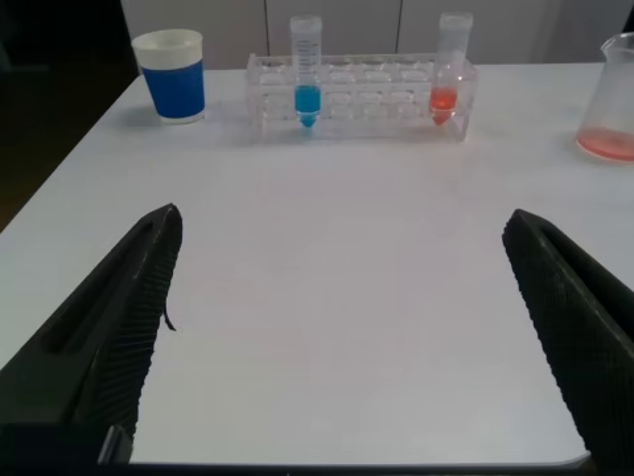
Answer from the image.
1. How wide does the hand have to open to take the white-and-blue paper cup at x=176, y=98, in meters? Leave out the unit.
0.063
